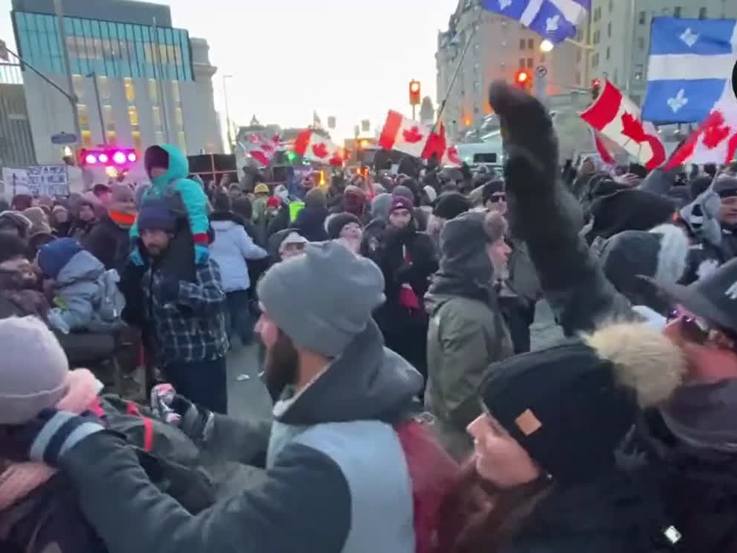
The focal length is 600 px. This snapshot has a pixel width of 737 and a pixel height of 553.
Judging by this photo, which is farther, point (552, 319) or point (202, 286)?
point (552, 319)

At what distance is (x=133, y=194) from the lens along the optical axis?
6441 mm

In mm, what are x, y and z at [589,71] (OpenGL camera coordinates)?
(26337, 24592, -72615)

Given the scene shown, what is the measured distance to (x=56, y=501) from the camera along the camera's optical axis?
1.50 meters

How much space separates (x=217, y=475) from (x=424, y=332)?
120 inches

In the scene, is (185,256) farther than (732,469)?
Yes

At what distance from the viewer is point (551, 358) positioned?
143 cm

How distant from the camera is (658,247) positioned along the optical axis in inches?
121

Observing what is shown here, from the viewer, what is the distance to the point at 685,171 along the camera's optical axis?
13231mm

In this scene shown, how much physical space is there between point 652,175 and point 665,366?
247 inches

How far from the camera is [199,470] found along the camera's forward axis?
185cm

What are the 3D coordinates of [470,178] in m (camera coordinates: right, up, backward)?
(2.19, 2.12, -12.98)

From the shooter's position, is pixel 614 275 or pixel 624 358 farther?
pixel 614 275

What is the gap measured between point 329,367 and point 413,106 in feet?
70.6

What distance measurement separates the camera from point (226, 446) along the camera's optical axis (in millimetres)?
2183

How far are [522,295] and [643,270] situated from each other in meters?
2.14

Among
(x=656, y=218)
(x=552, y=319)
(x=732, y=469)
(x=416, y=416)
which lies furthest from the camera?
(x=552, y=319)

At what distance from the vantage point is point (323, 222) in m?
7.43

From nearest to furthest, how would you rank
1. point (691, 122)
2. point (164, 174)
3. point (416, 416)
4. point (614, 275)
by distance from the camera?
point (416, 416)
point (614, 275)
point (164, 174)
point (691, 122)

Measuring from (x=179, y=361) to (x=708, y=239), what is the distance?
4.23 meters

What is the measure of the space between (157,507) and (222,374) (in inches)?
109

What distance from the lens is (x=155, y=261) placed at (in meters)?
3.87

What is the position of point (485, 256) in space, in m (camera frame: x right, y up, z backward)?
(0.62, 0.11, -3.21)
